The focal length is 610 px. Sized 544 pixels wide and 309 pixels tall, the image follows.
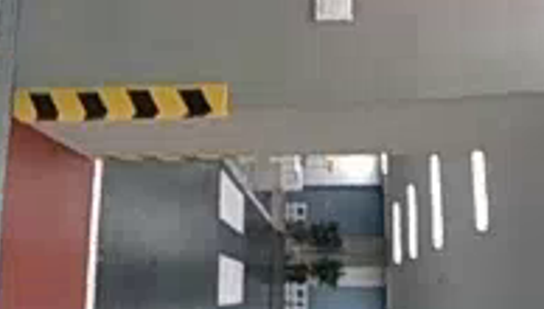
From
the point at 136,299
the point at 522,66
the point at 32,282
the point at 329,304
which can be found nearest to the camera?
the point at 522,66

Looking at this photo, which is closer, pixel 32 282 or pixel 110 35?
pixel 110 35

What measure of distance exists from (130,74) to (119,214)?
162.2 cm

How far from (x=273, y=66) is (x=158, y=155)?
103.3 centimetres

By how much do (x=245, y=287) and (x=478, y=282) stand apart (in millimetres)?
3424

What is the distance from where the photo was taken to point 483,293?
6.43m

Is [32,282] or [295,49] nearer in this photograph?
[295,49]

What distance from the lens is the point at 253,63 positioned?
2116 millimetres

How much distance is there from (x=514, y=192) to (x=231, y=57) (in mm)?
4023

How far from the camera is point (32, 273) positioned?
8.117 feet

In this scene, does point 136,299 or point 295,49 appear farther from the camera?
point 136,299

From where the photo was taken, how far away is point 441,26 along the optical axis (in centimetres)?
209.3

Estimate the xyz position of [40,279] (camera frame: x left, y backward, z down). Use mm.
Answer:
(1006, -2550, 543)

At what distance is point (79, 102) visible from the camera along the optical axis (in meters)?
2.16

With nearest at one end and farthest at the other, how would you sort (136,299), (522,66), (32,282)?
(522,66)
(32,282)
(136,299)

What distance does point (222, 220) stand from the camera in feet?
22.91

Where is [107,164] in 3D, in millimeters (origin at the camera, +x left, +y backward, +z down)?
(932, -3379, 56)

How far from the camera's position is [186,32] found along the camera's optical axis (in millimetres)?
2164

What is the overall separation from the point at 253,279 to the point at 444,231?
10.175ft

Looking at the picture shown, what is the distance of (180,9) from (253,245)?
25.765 feet

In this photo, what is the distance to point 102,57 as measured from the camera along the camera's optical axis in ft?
7.12

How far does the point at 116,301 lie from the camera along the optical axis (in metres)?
3.48

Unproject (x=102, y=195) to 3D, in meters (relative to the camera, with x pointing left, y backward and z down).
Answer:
(0.945, -3.307, 0.226)
